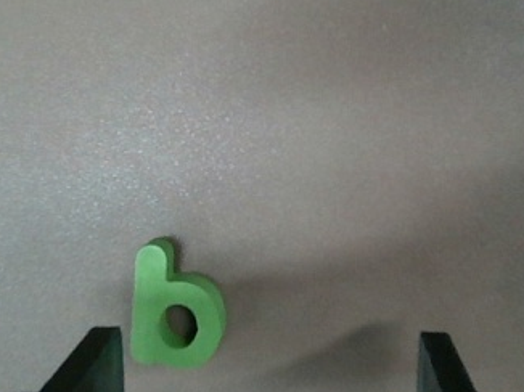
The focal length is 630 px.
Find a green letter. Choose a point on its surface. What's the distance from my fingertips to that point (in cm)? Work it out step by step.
Where the fingertips would meet: at (269, 371), depth ≈ 16.4 cm
Green letter: at (163, 288), depth ≈ 16.5 cm
Ahead = object depth - fingertip depth = 16.5 - 16.4 = 0.1 cm
Right of the fingertips ≈ -2.8 cm
Down from the fingertips ≈ -2.2 cm
Total distance = √(ahead² + right² + down²) = √(0.1² + (-2.8)² + (-2.2)²) = 3.6 cm
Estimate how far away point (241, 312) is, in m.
0.171
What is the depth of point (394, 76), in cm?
16.4
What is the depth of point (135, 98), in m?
0.169
